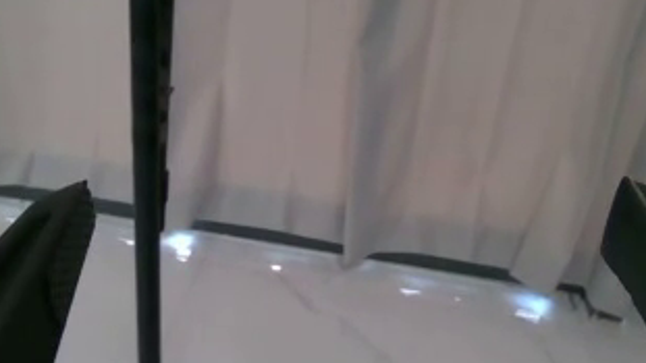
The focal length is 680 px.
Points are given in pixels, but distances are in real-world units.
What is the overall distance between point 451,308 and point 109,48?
872 millimetres

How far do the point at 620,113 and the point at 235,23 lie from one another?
2.460 feet

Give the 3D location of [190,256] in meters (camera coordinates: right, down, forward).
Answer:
(-0.282, 0.161, 1.413)

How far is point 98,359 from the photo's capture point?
3.604ft

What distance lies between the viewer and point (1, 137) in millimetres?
1468

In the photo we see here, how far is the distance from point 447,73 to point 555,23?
0.701ft

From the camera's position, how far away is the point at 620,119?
4.221 feet

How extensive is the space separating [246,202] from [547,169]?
2.092 feet

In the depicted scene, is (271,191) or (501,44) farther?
(271,191)

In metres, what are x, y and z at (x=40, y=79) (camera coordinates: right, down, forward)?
(-0.593, -0.212, 1.402)

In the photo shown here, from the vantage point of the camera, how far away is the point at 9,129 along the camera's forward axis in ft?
4.79

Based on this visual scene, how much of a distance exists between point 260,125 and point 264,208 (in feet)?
0.61

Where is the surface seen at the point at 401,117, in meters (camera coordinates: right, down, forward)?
(0.159, -0.127, 1.380)

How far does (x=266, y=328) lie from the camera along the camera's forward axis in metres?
1.23

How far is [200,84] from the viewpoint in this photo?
139.1 centimetres

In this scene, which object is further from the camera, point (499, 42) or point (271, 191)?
point (271, 191)

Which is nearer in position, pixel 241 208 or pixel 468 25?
pixel 468 25

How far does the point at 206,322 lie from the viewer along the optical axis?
1.22 metres

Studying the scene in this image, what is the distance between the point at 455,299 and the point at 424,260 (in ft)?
0.39

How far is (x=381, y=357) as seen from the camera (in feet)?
3.95

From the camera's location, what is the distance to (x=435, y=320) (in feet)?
4.35
